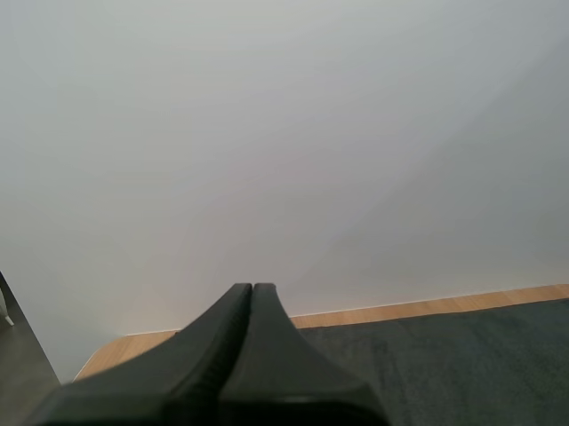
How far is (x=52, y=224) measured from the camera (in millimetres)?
518

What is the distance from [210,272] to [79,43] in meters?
0.359

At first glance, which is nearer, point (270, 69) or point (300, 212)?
point (270, 69)

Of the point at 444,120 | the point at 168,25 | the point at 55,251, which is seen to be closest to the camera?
the point at 168,25

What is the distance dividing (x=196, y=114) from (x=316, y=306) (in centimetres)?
35.6

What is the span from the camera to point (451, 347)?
1.537 ft

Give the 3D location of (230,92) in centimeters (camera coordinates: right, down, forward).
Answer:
(-7.8, -15.4, 44.9)

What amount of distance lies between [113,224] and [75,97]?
0.186m

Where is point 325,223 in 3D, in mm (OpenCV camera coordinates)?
(53, 19, 522)

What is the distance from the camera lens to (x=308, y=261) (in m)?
0.547

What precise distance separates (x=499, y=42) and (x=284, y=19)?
271 mm

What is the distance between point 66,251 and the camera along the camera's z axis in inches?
21.08

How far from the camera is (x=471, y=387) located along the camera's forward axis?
405 mm

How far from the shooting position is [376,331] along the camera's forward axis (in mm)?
521

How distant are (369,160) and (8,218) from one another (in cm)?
54.2

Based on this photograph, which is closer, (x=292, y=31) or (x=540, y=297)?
(x=292, y=31)

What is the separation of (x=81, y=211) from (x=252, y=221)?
25.6 centimetres

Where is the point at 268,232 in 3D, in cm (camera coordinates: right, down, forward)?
(-3.4, 3.2, 52.7)

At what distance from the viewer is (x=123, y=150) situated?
1.564 feet

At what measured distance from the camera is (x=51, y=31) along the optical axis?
1.380 ft

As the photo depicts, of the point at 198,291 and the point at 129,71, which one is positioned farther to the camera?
the point at 198,291

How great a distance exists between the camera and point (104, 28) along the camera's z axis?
0.419 metres

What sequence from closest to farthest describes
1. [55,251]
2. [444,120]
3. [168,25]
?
[168,25] → [444,120] → [55,251]
